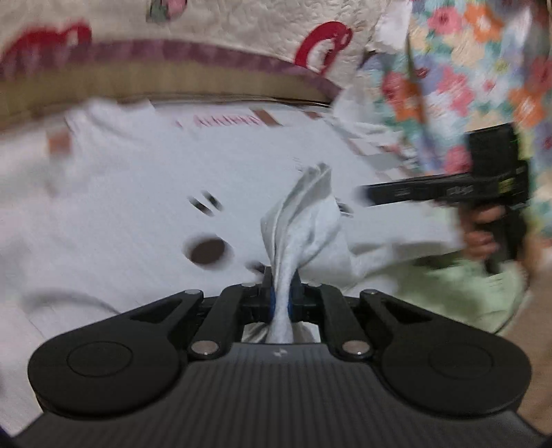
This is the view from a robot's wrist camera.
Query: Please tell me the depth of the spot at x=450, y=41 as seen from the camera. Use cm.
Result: Close to 53.3 centimetres.
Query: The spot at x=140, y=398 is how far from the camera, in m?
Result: It's 0.039 metres away.
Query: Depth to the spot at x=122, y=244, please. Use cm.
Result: Roughly 21.9 centimetres.
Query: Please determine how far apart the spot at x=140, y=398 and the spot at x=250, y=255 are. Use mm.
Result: Roughly 239 millimetres.
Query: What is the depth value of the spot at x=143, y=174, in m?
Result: The camera is 0.281 metres from the spot at x=143, y=174.
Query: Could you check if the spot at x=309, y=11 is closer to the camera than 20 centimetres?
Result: No
